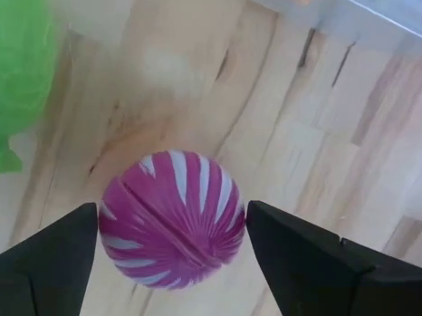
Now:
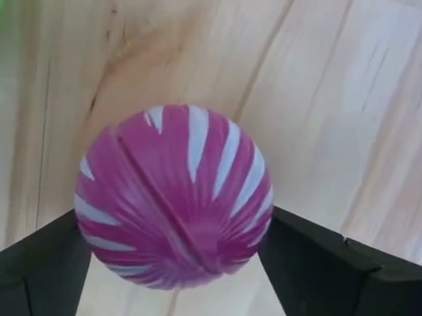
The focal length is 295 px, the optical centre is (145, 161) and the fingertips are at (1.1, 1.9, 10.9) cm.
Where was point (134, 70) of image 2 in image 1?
[126, 149]
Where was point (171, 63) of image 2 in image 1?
[154, 146]
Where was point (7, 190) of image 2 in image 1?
[12, 226]
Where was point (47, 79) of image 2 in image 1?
[60, 148]
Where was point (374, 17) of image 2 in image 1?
[293, 131]
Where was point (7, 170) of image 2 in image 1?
[15, 212]
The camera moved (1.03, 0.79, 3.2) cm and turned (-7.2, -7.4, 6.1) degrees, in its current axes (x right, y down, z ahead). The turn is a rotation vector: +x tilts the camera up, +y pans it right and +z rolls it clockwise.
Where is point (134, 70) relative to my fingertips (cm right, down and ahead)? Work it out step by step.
Same point in image 1: (126, 149)
Lens distortion: small
With the camera's turn undone = (126, 149) rotated by (7.2, 7.4, -6.1) degrees = (161, 112)
Shift in y = 112 − 70 = 42 px
Pixels from centre = 112 − 161 = -49 px
Depth = (focal length × move down − pixels from centre × move ahead) / shift = (295 × 0.79 − (-49) × 3.2) / 42 = (233.05 − (-156.8)) / 42 = 389.85 / 42 = 9.3 cm
Right of the camera = (x − centre x) × depth / focal length = (134 − 145) × 9.3 / 295 = -0.3 cm
Down from the camera = (y − centre y) × depth / focal length = (70 − 161) × 9.3 / 295 = -2.9 cm
From the fingertips = (right, down, depth) − fingertips = (-0.3, -2.9, 9.3) − (1.1, 1.9, 10.9) = (-1.4, -4.8, -1.6) cm
Between the fingers? no
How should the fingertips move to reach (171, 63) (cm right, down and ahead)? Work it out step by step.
Same point in image 1: (154, 146)
Lens distortion: small
With the camera's turn undone = (154, 146) rotated by (7.2, 7.4, -6.1) degrees = (189, 105)
Shift in y = 105 − 63 = 42 px
Pixels from centre = 105 − 161 = -56 px
Depth = (focal length × move down − pixels from centre × move ahead) / shift = (295 × 0.79 − (-56) × 3.2) / 42 = (233.05 − (-179.2)) / 42 = 412.25 / 42 = 9.8 cm
Right of the camera = (x − centre x) × depth / focal length = (171 − 145) × 9.8 / 295 = 0.9 cm
Down from the camera = (y − centre y) × depth / focal length = (63 − 161) × 9.8 / 295 = -3.3 cm
From the fingertips = (right, down, depth) − fingertips = (0.9, -3.3, 9.8) − (1.1, 1.9, 10.9) = (-0.2, -5.2, -1.1) cm
Between the fingers? no
